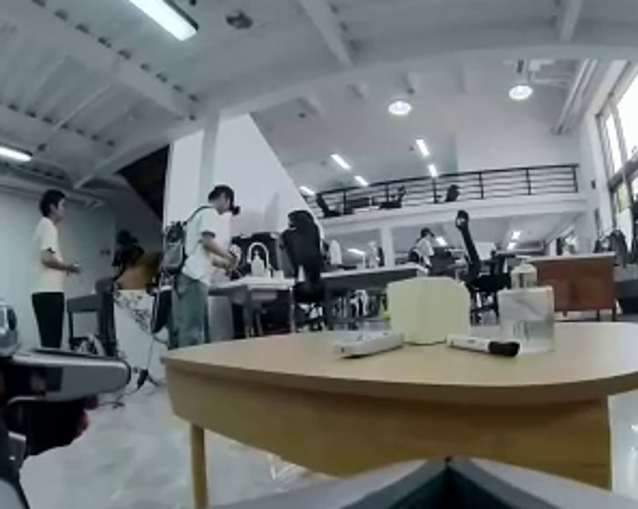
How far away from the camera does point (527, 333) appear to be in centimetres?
29.4

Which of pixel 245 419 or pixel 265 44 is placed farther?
pixel 265 44

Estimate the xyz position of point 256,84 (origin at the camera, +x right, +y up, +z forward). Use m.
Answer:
(-0.715, 1.729, 3.406)

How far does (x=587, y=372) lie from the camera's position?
0.181 metres

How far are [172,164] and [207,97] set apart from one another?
0.939 meters

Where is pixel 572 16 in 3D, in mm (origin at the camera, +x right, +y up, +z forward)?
(1769, 2032, 1784)

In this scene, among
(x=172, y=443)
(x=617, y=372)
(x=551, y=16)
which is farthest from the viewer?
(x=551, y=16)

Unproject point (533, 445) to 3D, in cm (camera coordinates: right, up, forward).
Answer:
(15.9, -15.3, 18.9)

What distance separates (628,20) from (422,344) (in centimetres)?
355.7

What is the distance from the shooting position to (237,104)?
349.6cm

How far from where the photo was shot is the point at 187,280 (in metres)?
2.707

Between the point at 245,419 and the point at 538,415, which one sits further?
the point at 245,419

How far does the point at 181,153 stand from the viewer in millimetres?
4324

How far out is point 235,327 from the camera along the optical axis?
3.448 meters

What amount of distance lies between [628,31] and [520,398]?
3.635m

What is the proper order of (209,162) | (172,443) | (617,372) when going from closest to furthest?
(617,372)
(172,443)
(209,162)

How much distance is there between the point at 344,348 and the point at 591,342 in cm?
33.2

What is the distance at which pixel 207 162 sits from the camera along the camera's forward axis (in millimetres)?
3525

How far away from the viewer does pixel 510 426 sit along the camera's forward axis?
0.670ft

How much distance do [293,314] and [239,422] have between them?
7.576 ft

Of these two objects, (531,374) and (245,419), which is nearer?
(531,374)

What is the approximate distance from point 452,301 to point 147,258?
168.29 inches

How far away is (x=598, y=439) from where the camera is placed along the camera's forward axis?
15.4cm
